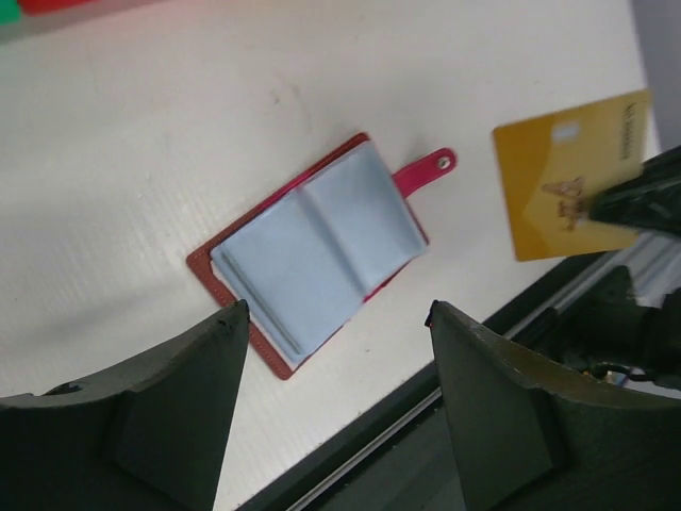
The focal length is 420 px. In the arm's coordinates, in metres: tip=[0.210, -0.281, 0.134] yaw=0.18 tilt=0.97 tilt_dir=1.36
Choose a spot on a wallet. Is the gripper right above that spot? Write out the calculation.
Wallet: at (330, 238)
Where the gripper would land: (240, 286)
Error right in the image ≈ 0.064 m
Error up in the image ≈ 0.031 m
Image right, in the arm's axes = (cos(yaw), sin(yaw)) = (cos(0.18), sin(0.18)) = (0.984, 0.179)
Image up, in the arm's axes = (-sin(yaw), cos(yaw)) = (-0.179, 0.984)
Move = error right · image right + error up · image up = 0.064 · (0.984, 0.179) + 0.031 · (-0.179, 0.984) = (0.057, 0.042) m
Goal = tip + move = (0.210, -0.281) + (0.057, 0.042) = (0.267, -0.239) m
Distance to move = √(0.057² + 0.042²) = 0.071 m
Lined up (within 0.02 m)? 0.071 ≥ 0.02, so no
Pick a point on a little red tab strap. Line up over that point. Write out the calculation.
Little red tab strap: at (438, 164)
Where the gripper would land: (240, 286)
Error right in the image ≈ 0.156 m
Error up in the image ≈ 0.092 m
Image right, in the arm's axes = (cos(yaw), sin(yaw)) = (cos(0.18), sin(0.18)) = (0.984, 0.179)
Image up, in the arm's axes = (-sin(yaw), cos(yaw)) = (-0.179, 0.984)
Move = error right · image right + error up · image up = 0.156 · (0.984, 0.179) + 0.092 · (-0.179, 0.984) = (0.137, 0.118) m
Goal = tip + move = (0.210, -0.281) + (0.137, 0.118) = (0.347, -0.163) m
Distance to move = √(0.137² + 0.118²) = 0.181 m
Lined up to begin with (within 0.02 m)? 0.181 ≥ 0.02, so no
